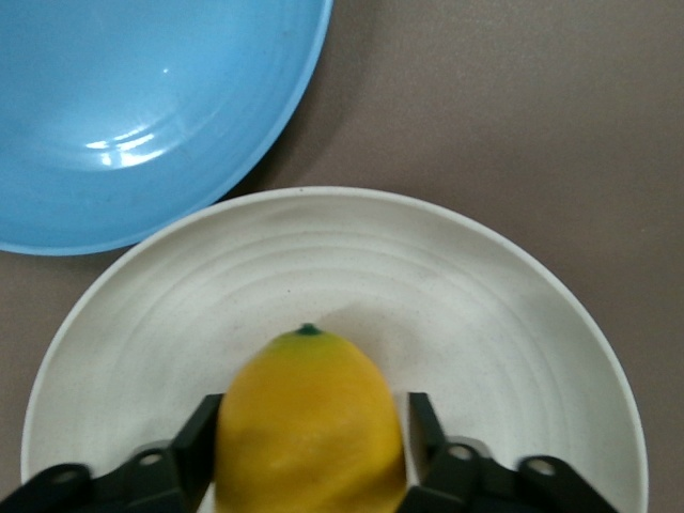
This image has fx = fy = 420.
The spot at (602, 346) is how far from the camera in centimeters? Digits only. 13.8
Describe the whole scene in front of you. I see an off-white round plate with faint circular ridges, and part of a glossy blue dish at the upper left, both on a plain brownish-grey surface. At the bottom, my two black gripper fingers flank a yellow lemon-like fruit with a green tip.
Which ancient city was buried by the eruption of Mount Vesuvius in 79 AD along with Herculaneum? Pompeii was buried by that eruption.
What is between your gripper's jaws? A yellow fruit that looks like a lemon is between them.
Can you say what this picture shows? My gripper's black jaws are on either side of a yellow lemon-like fruit over a pale plate, with a shiny blue dish nearby on a brownish surface.
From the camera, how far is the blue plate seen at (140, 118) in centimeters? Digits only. 16.3
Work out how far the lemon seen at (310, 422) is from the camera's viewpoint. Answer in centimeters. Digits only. 11.3
